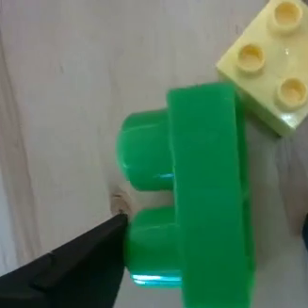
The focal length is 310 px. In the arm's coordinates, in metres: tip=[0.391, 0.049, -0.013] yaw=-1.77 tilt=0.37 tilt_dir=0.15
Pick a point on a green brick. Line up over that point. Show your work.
Green brick: pixel (195, 236)
Going straight down, the gripper lands at: (220, 225)
Error right in the picture ≈ -0.005 m
Error up in the picture ≈ 0.003 m
Picture right, in the arm's axes = (cos(yaw), sin(yaw)) = (cos(-1.77), sin(-1.77)) = (-0.198, -0.980)
Picture up, in the arm's axes = (-sin(yaw), cos(yaw)) = (0.980, -0.198)
Move = error right × picture right + error up × picture up = -0.005 × (-0.198, -0.980) + 0.003 × (0.980, -0.198) = (0.004, 0.004) m
Target = tip + move = (0.391, 0.049) + (0.004, 0.004) = (0.395, 0.053) m
Distance to move = √(0.004² + 0.004²) = 0.006 m
Lined up already (within 0.02 m)? 0.006 < 0.02, so yes
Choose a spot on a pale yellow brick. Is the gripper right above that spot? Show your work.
Pale yellow brick: pixel (289, 58)
Going straight down, the gripper lands at: (220, 225)
Error right in the picture ≈ 0.020 m
Error up in the picture ≈ 0.051 m
Picture right, in the arm's axes = (cos(yaw), sin(yaw)) = (cos(-1.77), sin(-1.77)) = (-0.198, -0.980)
Picture up, in the arm's axes = (-sin(yaw), cos(yaw)) = (0.980, -0.198)
Move = error right × picture right + error up × picture up = 0.020 × (-0.198, -0.980) + 0.051 × (0.980, -0.198) = (0.046, -0.030) m
Target = tip + move = (0.391, 0.049) + (0.046, -0.030) = (0.437, 0.019) m
Distance to move = √(0.046² + (-0.030)²) = 0.055 m
Lined up (within 0.02 m)? 0.055 ≥ 0.02, so no
